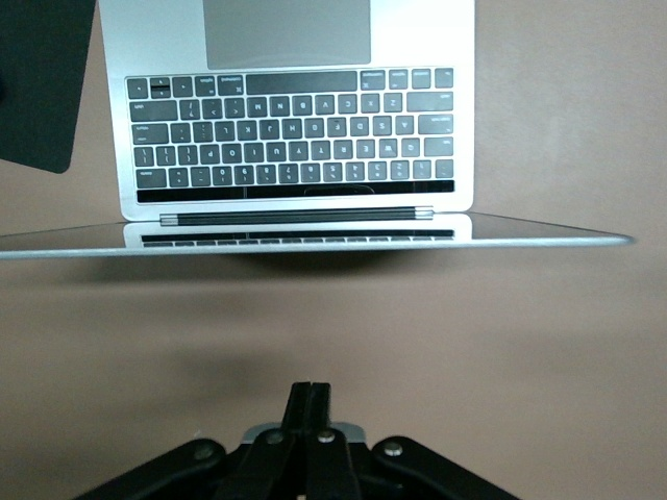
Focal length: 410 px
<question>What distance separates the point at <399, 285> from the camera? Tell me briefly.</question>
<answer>Maybe 0.358 meters.</answer>
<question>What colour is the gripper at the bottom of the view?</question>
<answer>The gripper is mostly black.</answer>
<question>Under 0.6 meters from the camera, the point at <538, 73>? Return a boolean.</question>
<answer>True</answer>
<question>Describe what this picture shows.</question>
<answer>A silver laptop sits open on a plain brownish surface, seen from above, with a dark flat item at the upper left and a black gripper at the bottom edge.</answer>
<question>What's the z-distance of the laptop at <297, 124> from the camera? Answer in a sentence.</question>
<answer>The laptop at <297, 124> sits about 0.335 meters away.</answer>
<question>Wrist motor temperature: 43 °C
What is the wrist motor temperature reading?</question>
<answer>43 °C</answer>
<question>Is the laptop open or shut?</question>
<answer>The laptop is open.</answer>
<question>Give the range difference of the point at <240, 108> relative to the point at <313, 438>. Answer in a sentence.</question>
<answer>That's about 0.217 meters.</answer>
